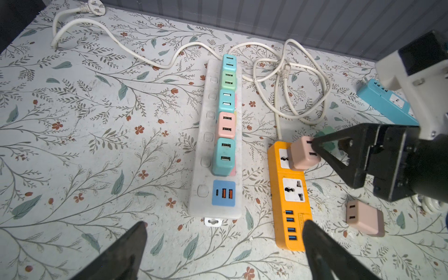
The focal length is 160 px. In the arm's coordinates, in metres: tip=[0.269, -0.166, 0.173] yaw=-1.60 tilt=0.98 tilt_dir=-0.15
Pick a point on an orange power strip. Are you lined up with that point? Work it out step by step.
Orange power strip: pixel (292, 215)
Spot straight below the gripper: (204, 230)
Error right in the image: about 0.128 m
Error up in the image: about 0.019 m
Image right, in the arm's axes = (cos(yaw), sin(yaw)) = (cos(-1.60), sin(-1.60)) = (-0.029, -1.000)
Image up, in the arm's axes = (-sin(yaw), cos(yaw)) = (1.000, -0.029)
Move = error right * image right + error up * image up = 0.128 * (-0.029, -1.000) + 0.019 * (1.000, -0.029) = (0.015, -0.129) m
Goal = tip + move = (0.269, -0.166) + (0.015, -0.129) = (0.284, -0.295) m
Distance to move = sqrt(0.015^2 + (-0.129)^2) = 0.130 m
Lined up (within 0.02 m)? 0.130 >= 0.02, so no
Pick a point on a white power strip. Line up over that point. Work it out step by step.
White power strip: pixel (208, 155)
Spot straight below the gripper: (204, 230)
Error right in the image: about -0.001 m
Error up in the image: about 0.099 m
Image right, in the arm's axes = (cos(yaw), sin(yaw)) = (cos(-1.60), sin(-1.60)) = (-0.029, -1.000)
Image up, in the arm's axes = (-sin(yaw), cos(yaw)) = (1.000, -0.029)
Move = error right * image right + error up * image up = -0.001 * (-0.029, -1.000) + 0.099 * (1.000, -0.029) = (0.099, -0.002) m
Goal = tip + move = (0.269, -0.166) + (0.099, -0.002) = (0.368, -0.168) m
Distance to move = sqrt(0.099^2 + (-0.002)^2) = 0.099 m
Lined up before the move (within 0.02 m)? 0.099 >= 0.02, so no
